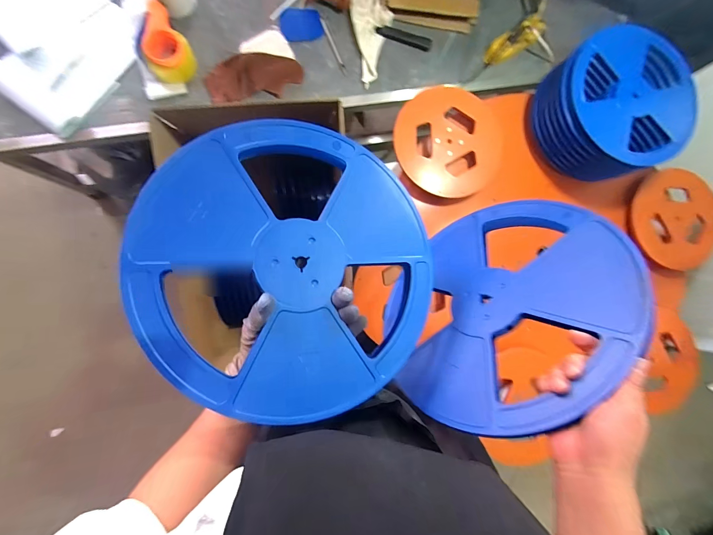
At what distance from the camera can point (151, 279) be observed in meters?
0.301

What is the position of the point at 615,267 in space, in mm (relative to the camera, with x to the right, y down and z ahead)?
(271, 0, 335)

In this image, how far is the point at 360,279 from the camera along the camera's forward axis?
0.737 metres

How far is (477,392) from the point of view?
0.363m

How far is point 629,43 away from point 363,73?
635 millimetres

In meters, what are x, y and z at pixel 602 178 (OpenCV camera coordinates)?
(0.687, -0.249, 0.890)

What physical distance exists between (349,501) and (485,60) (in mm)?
1036

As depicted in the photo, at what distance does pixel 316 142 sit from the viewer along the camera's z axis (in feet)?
1.252

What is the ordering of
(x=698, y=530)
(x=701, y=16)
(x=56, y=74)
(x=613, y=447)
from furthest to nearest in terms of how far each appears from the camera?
(x=698, y=530) → (x=701, y=16) → (x=56, y=74) → (x=613, y=447)

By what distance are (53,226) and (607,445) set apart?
5.706 ft

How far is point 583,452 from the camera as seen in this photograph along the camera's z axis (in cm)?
27.9

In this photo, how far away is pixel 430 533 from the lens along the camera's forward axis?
200mm

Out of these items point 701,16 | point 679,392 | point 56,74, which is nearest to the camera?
point 56,74

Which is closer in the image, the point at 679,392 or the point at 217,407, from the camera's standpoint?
the point at 217,407

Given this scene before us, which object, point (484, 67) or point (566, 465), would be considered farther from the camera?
point (484, 67)

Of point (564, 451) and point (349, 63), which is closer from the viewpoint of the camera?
point (564, 451)

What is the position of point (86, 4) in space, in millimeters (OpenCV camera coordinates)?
(-657, -641, 778)

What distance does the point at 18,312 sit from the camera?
124.7 cm

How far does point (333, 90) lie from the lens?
0.850 m

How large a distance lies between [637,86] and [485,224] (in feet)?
1.975

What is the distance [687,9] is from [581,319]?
168.8cm

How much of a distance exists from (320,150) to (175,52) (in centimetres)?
64.2

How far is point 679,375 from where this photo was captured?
33.45 inches
